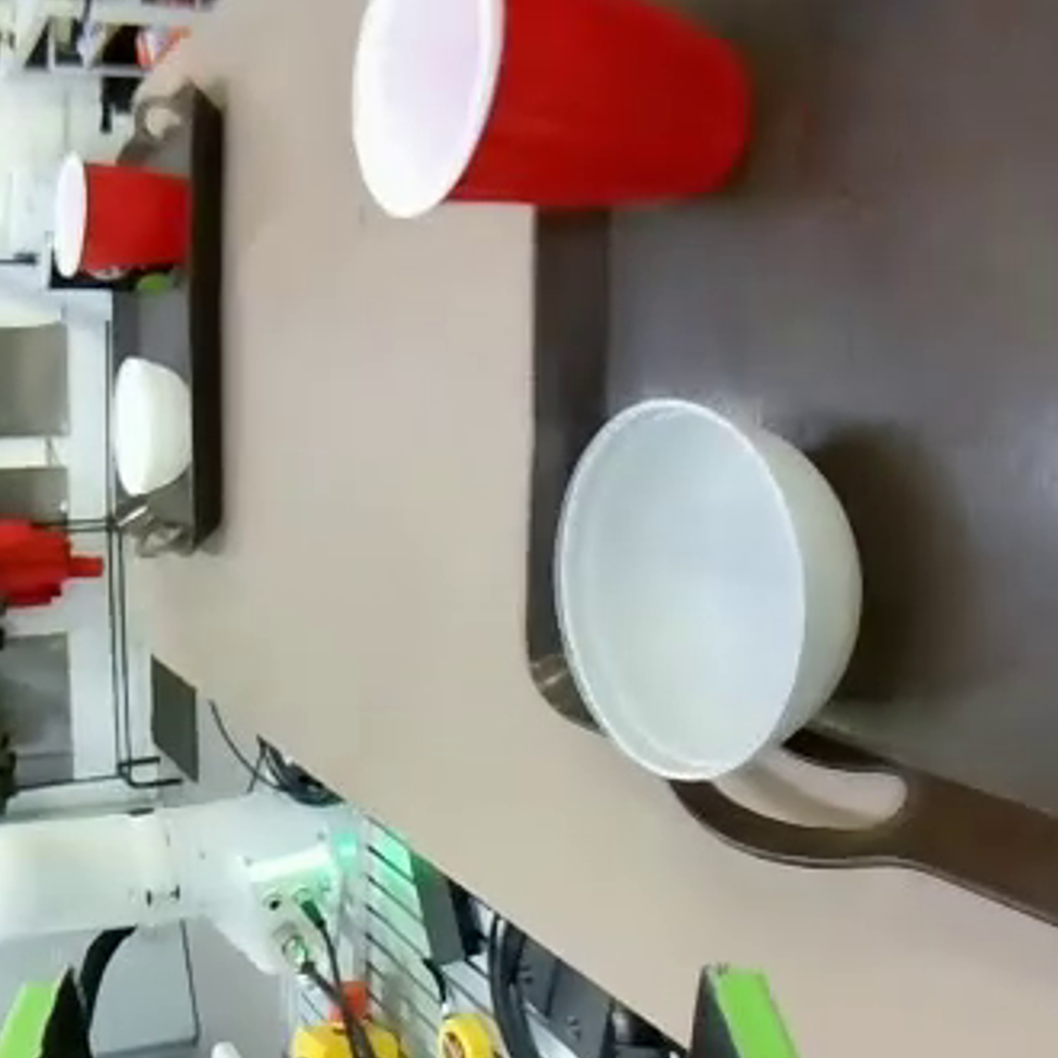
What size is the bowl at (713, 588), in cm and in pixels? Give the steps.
True size ≈ 11.2 cm
Edges: (706, 408), (706, 780)
Size in pixels = 780 − 408 = 372 px
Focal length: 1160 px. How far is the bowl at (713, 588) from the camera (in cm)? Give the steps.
Distance from the camera = focal length × true size / size in pixels = 1160 × 11.2 / 372 = 34.9 cm
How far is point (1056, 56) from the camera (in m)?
0.23
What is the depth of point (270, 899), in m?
1.09
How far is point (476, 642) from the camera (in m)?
0.56
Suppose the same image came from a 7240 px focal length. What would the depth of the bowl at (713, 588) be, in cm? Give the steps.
Distance from the camera = focal length × true size / size in pixels = 7240 × 11.2 / 372 = 218.0 cm
